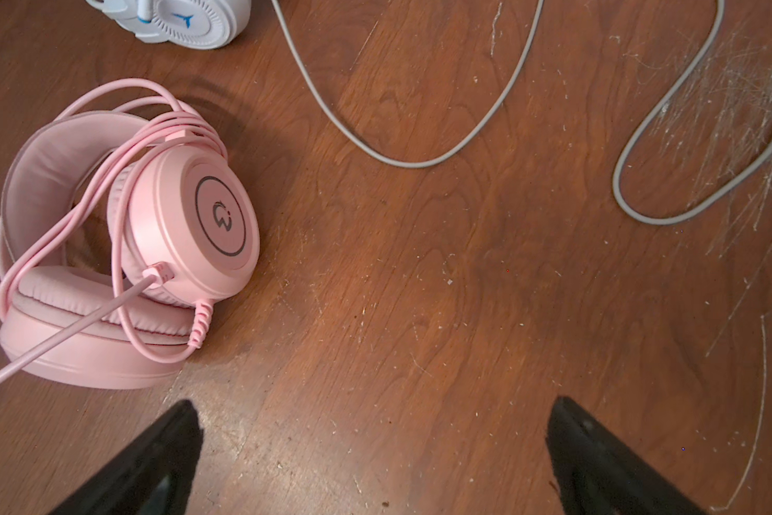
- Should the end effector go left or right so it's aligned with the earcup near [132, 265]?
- Left
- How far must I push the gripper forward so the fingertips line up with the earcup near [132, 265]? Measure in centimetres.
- 10.3 centimetres
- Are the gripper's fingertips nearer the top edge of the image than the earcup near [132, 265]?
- No
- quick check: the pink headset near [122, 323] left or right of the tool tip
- Left
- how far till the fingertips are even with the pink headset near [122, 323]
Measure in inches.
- 3.1 inches
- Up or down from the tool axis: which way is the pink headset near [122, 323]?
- Down
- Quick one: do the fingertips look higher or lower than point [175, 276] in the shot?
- Lower
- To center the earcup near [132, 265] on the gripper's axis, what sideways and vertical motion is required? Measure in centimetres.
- Left by 12.9 centimetres, down by 2.3 centimetres
